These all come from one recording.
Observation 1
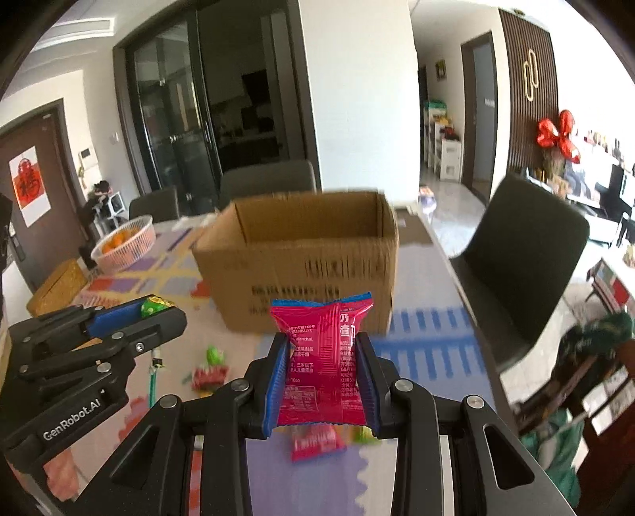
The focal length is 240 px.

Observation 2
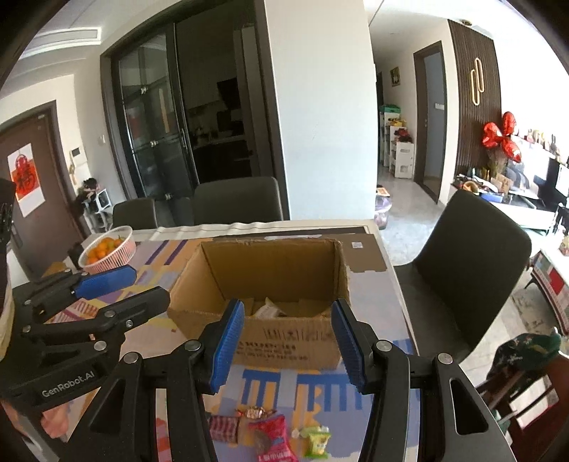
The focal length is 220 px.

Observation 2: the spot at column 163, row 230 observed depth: 30.3 inches.
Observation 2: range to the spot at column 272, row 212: 31.3 inches.
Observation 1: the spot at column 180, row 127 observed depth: 53.0 inches.
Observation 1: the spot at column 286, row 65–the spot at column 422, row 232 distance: 53.8 inches.
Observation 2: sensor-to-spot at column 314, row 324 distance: 8.4 inches.
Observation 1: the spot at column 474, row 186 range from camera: 108.6 inches.
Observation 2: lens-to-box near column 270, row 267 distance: 14.4 inches.
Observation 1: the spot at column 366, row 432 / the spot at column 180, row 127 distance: 78.7 inches.
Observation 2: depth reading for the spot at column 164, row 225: 76.6 inches.
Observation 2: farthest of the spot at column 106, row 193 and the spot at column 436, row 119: The spot at column 436, row 119.
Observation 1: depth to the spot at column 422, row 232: 20.5 inches.
